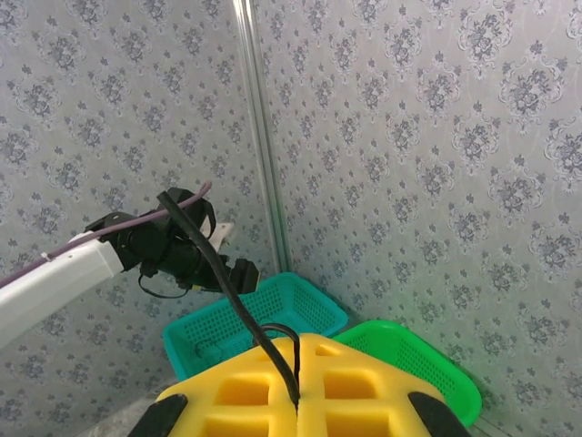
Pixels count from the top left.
[INFO] range to pixel column 323, row 176: 75 cm
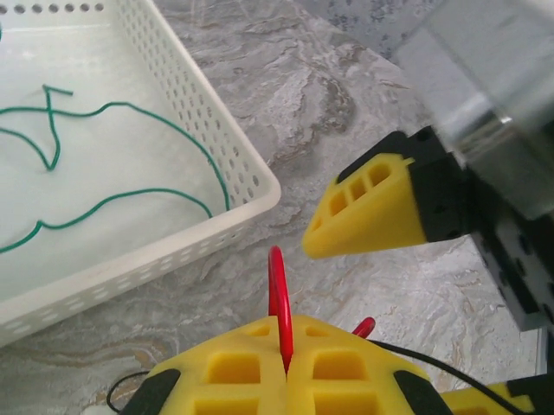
[INFO] range to pixel column 125, row 14: 36 cm
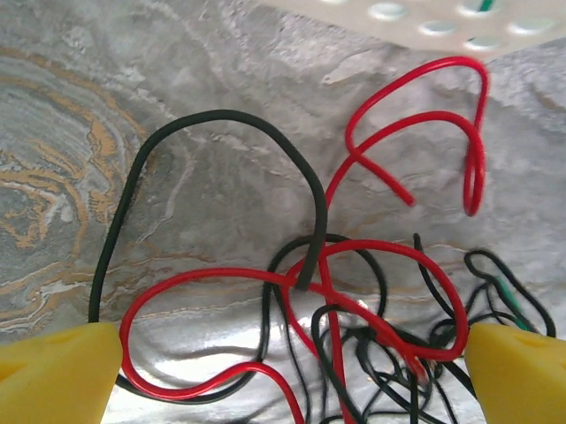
[INFO] range to pixel column 476, row 329: 9 cm
